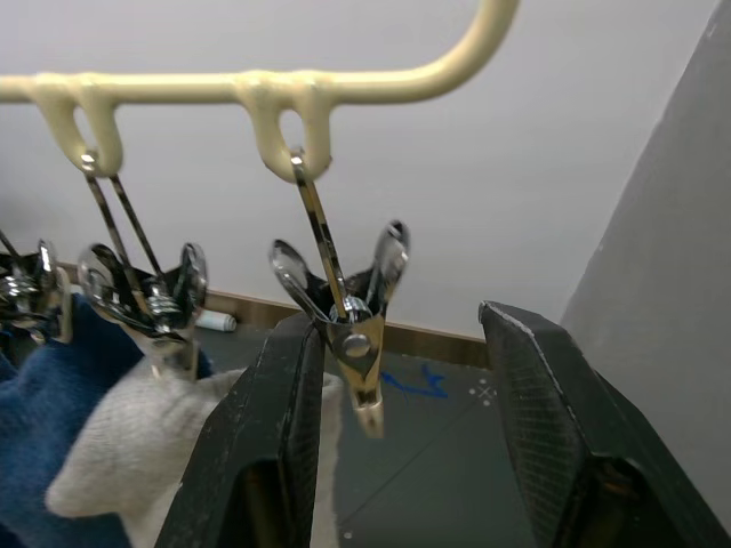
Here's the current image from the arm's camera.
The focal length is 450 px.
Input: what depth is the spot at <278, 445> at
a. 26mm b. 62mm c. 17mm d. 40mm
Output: b. 62mm
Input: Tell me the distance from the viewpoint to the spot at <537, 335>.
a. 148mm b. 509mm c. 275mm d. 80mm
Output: d. 80mm
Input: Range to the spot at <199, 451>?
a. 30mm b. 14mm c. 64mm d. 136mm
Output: c. 64mm
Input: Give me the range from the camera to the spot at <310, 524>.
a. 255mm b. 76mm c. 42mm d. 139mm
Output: b. 76mm
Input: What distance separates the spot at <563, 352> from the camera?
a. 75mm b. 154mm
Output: a. 75mm
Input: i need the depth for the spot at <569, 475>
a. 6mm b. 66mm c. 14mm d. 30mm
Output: b. 66mm
